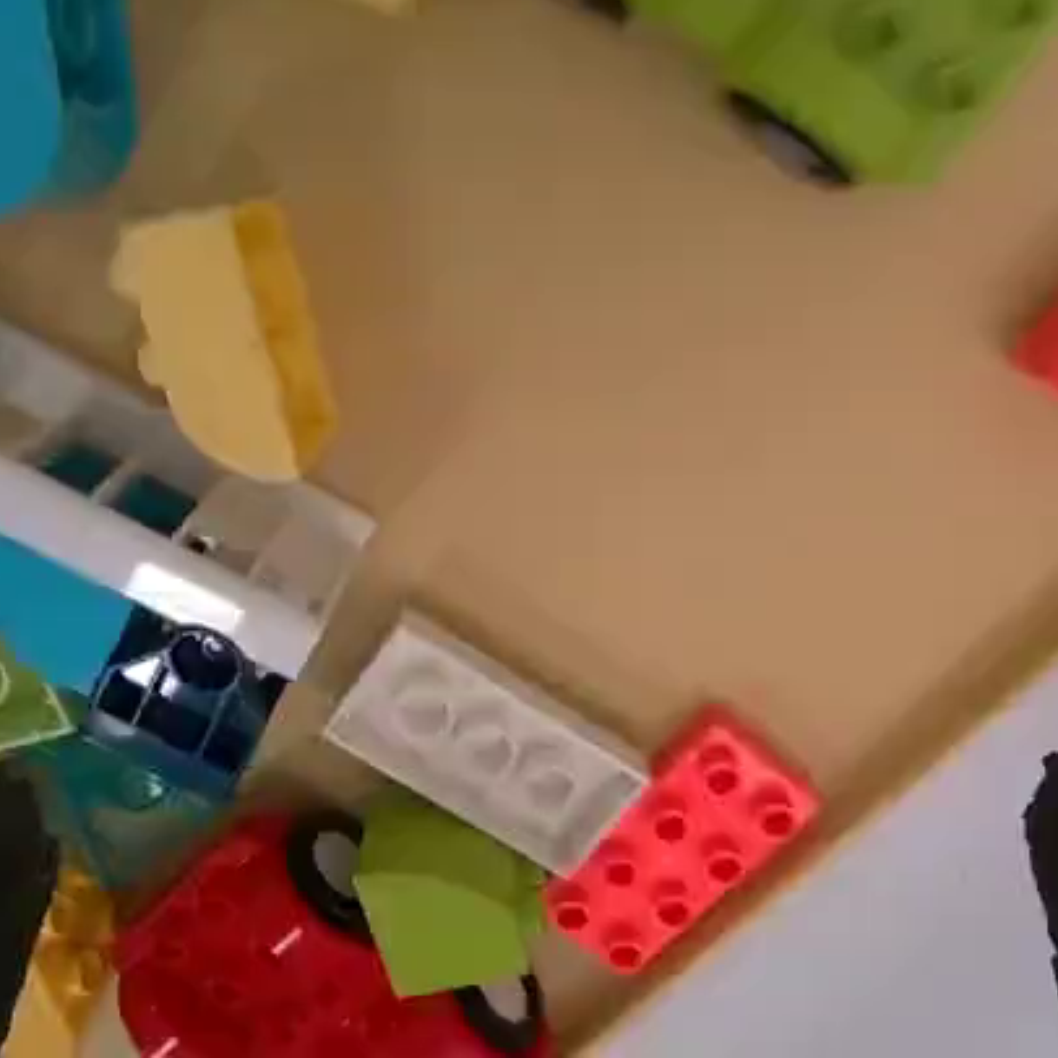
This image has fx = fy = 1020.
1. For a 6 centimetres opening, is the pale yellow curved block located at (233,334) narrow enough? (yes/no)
Yes
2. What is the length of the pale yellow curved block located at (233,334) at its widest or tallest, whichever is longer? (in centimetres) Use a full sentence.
The length of the pale yellow curved block located at (233,334) is about 4.7 centimetres.
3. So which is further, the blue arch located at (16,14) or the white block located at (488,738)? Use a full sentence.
When the blue arch located at (16,14) and the white block located at (488,738) are compared by camera distance, the farther is the white block.
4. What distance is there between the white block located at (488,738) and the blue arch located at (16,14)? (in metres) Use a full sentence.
The blue arch located at (16,14) lies at a distance from the white block located at (488,738) of about 0.155 metres.
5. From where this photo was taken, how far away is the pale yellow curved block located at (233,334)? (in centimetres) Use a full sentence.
The depth of the pale yellow curved block located at (233,334) is 17.3 centimetres.
